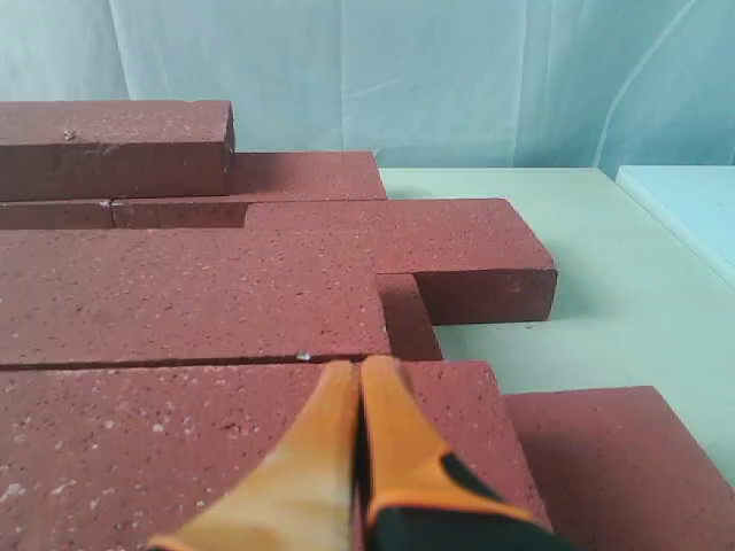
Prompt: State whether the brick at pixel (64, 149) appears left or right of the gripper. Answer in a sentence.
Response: Relative to the gripper, the brick at pixel (64, 149) is on the left.

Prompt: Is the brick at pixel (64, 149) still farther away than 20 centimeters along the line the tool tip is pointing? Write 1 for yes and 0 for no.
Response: 1

